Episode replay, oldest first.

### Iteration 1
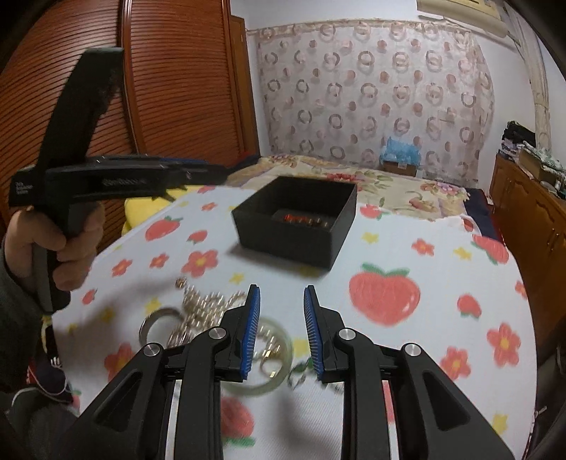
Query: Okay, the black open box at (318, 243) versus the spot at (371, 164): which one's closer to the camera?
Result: The black open box at (318, 243)

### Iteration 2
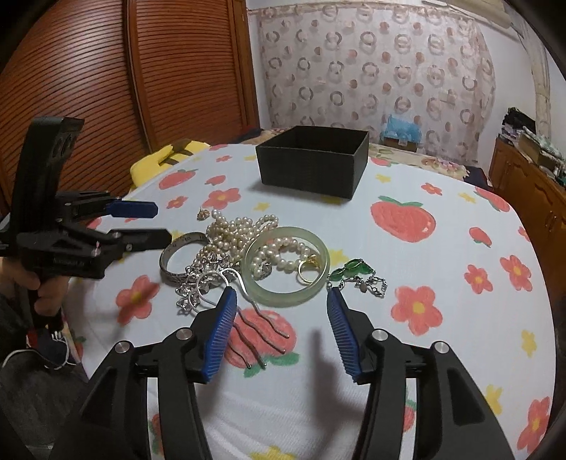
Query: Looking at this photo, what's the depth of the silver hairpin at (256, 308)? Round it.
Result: About 6 inches
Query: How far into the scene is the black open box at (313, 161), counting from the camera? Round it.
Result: About 9 inches
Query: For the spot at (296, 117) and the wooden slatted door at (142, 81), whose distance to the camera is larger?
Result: The spot at (296, 117)
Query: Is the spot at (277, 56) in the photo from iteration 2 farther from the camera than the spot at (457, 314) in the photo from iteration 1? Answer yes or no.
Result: Yes
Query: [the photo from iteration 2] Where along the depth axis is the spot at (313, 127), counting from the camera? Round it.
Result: About 13 inches
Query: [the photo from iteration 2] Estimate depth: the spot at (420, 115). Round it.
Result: About 57 inches
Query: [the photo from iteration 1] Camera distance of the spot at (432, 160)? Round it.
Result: About 61 inches
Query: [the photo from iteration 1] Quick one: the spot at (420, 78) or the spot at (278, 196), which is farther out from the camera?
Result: The spot at (420, 78)
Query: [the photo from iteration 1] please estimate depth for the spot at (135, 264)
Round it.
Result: About 11 inches
